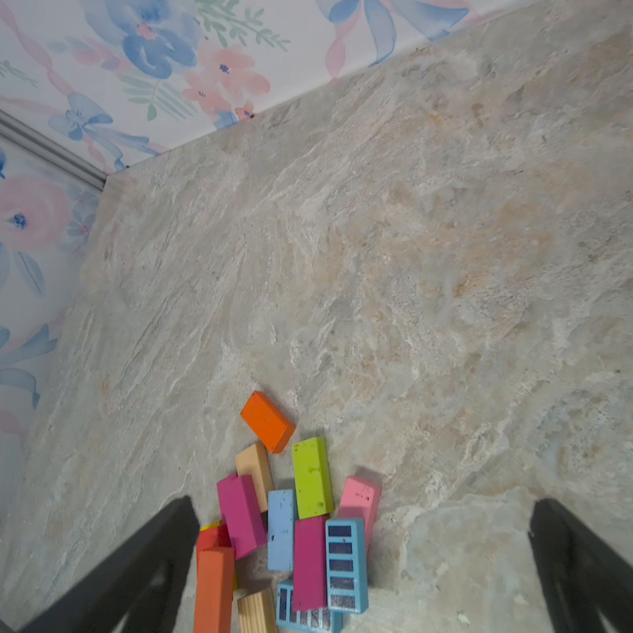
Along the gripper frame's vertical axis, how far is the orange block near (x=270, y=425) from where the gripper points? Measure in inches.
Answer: down by 6.6 in
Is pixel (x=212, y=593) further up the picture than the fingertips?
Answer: no
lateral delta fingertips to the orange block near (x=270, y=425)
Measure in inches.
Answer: left by 4.1 in
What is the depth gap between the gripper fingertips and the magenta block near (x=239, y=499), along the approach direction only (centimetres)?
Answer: approx. 16.8 cm
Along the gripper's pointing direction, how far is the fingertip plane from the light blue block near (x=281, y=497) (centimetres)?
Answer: approx. 16.7 cm
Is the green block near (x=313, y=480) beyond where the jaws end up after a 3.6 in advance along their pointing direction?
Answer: yes
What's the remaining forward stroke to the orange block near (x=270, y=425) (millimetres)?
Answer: approx. 216 mm
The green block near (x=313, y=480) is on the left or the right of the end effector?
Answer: left
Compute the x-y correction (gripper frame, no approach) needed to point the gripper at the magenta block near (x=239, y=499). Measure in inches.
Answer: left by 5.0 in, down by 8.3 in
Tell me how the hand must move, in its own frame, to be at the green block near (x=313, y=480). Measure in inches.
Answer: left by 2.1 in, down by 7.2 in, forward by 6.5 in
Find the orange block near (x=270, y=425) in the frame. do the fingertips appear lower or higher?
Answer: lower
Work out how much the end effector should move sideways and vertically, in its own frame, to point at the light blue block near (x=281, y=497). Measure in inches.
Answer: left by 3.4 in, down by 8.1 in
